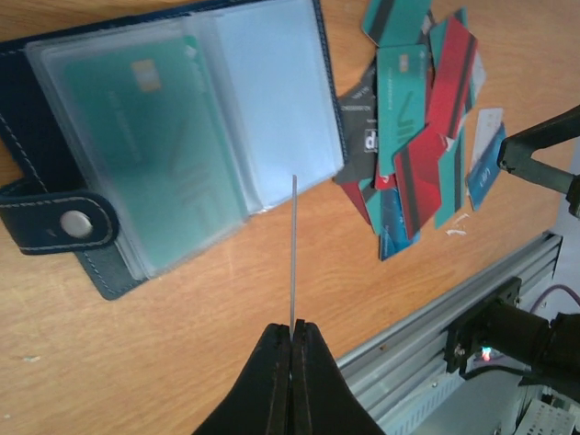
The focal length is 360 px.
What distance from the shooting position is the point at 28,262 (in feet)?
0.451

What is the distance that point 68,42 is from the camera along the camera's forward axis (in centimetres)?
11.7

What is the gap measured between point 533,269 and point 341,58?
56.7cm

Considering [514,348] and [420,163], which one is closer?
[420,163]

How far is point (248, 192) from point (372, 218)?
123mm

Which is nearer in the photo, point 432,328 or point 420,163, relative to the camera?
point 420,163

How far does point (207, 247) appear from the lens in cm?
17.1

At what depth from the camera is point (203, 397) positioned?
0.694 feet

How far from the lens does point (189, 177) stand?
0.513ft

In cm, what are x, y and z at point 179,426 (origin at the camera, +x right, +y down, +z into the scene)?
(-6.3, 12.0, 20.5)

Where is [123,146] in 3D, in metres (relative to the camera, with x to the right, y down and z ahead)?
(-0.063, -0.027, 0.135)

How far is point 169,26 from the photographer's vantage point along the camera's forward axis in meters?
0.138

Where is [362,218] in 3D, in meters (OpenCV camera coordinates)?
(0.053, 0.001, 0.266)

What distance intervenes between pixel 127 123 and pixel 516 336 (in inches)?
19.11

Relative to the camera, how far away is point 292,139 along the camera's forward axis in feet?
0.623

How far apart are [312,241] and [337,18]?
134mm

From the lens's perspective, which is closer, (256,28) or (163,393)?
(256,28)

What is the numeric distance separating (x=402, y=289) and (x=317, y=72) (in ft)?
0.721

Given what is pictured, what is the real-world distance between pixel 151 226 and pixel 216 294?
0.211 ft

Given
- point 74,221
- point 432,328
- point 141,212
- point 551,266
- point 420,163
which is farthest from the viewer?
point 551,266

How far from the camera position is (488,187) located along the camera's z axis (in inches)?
15.58

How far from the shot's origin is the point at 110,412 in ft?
0.576

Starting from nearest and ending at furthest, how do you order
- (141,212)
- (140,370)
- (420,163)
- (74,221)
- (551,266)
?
(74,221), (141,212), (140,370), (420,163), (551,266)
